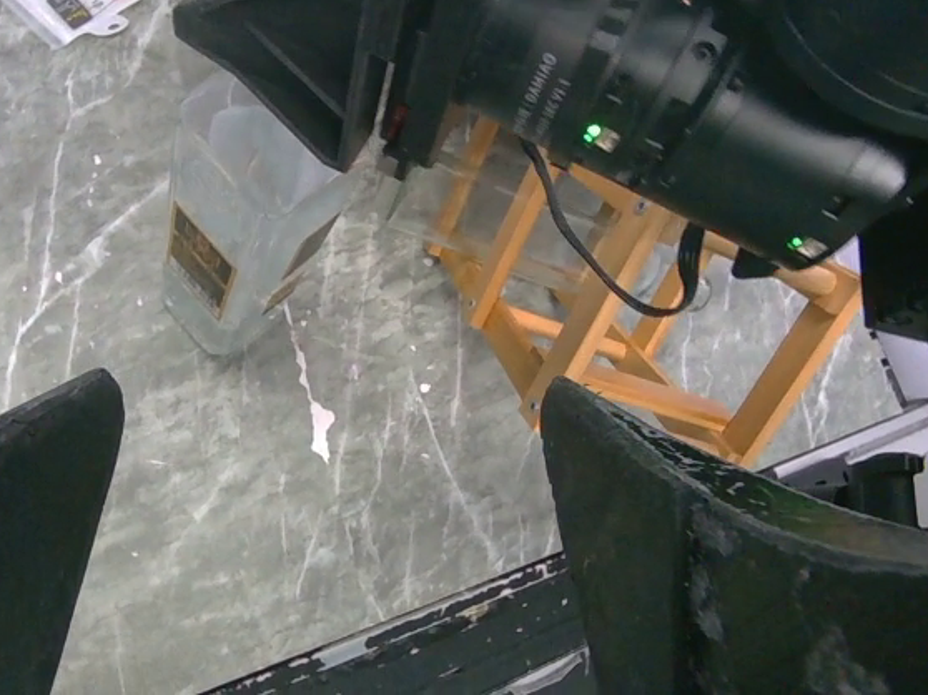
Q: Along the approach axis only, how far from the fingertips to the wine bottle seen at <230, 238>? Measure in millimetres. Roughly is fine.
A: 141
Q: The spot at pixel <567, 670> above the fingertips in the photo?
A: no
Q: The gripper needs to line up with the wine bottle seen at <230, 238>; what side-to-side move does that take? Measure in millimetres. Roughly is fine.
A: left 52
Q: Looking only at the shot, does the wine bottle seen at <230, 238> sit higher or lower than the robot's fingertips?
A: higher
